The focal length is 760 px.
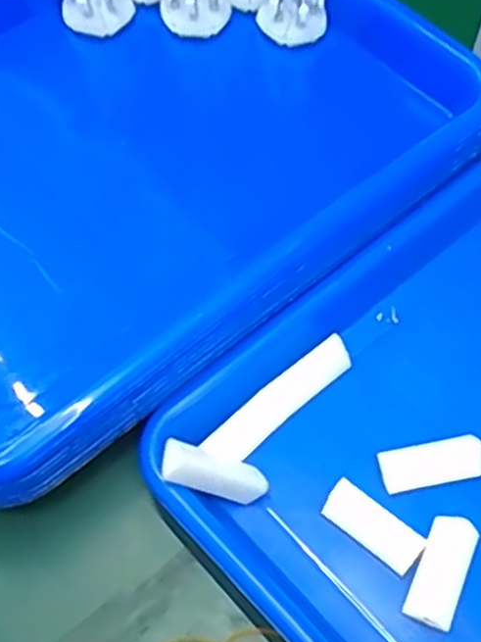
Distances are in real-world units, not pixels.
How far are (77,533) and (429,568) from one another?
0.156 meters

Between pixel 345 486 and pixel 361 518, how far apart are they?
0.051ft

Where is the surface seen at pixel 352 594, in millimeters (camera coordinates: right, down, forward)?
(48, 118, 319)

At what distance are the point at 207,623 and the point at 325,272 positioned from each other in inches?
6.72

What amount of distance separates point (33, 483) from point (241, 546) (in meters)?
0.090

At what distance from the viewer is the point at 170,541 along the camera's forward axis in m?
0.334

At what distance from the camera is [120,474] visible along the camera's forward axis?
1.147 ft

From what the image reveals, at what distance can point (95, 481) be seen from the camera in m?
0.349

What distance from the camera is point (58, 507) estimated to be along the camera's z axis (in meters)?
0.345

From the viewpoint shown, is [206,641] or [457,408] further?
[457,408]

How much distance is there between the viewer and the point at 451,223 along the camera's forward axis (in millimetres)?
403

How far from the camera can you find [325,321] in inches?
14.62

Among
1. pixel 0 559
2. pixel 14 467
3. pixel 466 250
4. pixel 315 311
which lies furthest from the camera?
pixel 466 250

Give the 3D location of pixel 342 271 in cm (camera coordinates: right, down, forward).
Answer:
(5.0, -2.4, 37.4)

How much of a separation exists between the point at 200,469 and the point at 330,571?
0.074 meters

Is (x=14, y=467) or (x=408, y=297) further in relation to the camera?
(x=408, y=297)

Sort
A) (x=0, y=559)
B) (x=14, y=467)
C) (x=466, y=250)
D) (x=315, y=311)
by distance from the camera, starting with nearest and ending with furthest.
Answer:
(x=14, y=467), (x=0, y=559), (x=315, y=311), (x=466, y=250)

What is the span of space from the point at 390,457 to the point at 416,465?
0.012 metres

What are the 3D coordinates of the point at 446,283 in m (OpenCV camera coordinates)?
(0.110, -0.020, 0.404)

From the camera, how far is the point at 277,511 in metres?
0.340

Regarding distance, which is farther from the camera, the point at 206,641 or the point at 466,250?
the point at 466,250

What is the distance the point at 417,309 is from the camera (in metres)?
0.397

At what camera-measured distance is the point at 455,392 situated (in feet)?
1.264
